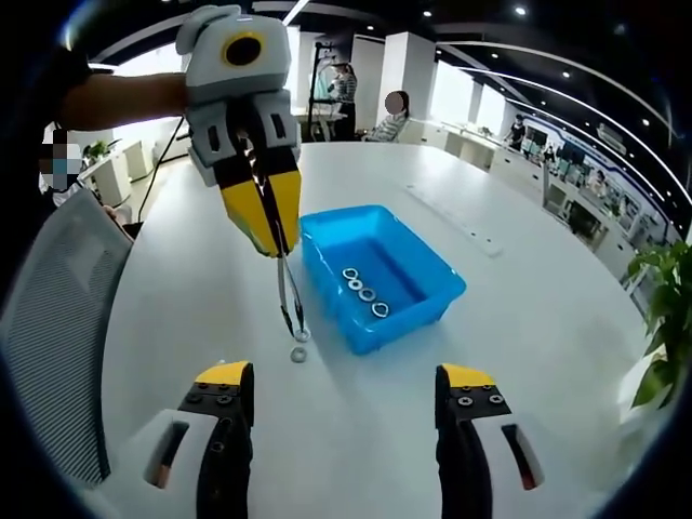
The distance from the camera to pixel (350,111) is 210.6 centimetres.
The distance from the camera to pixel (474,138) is 248.4 centimetres.
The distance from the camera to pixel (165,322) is 18.6 centimetres.
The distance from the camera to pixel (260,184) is 13.2 centimetres.
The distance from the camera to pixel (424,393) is 16.9 centimetres.
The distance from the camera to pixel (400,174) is 57.6 centimetres.
